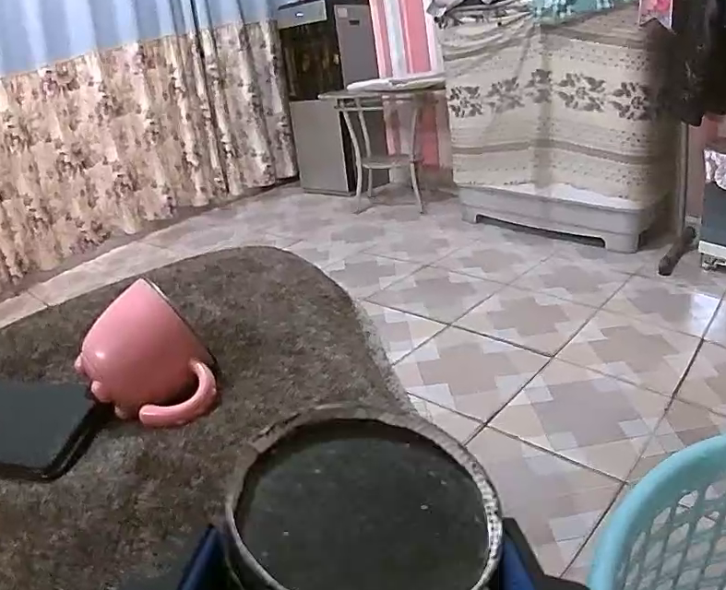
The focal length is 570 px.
Please tell me the depth of the point at (433, 83) as seen from the camera. Measure in m. Leave out the unit.
2.21

What's the range from the camera to the point at (330, 151), in m? Leave out the unit.
2.80

checking depth order, the point at (128, 515) or the point at (300, 485) nearer the camera?
point at (300, 485)

how far the point at (665, 154) from the point at (600, 444)
Measure in m. Leave out the unit.
1.26

Is the point at (600, 444) at less than 0.6 m from the camera? Yes or no?
no

Range to the point at (575, 295), in m? Leave out the unit.
1.56

